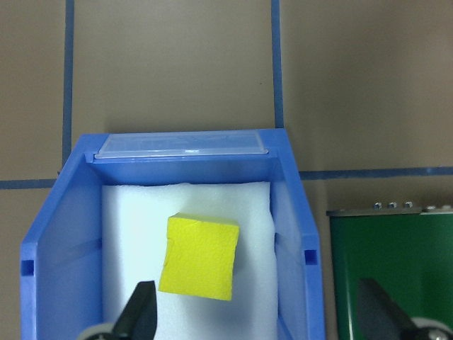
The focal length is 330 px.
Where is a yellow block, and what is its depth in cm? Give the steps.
Pixel: (199, 257)
Endpoints: (194, 295), (204, 220)
Size in the image = sqrt((204 - 194)**2 + (295 - 220)**2) = 76 px
Actual size ~ 6.0 cm
Depth = focal length * actual size / size in the image = 330 * 6.0 / 76 = 26.1 cm
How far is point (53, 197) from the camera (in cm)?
25.6
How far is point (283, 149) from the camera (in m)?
0.298
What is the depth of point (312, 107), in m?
0.373
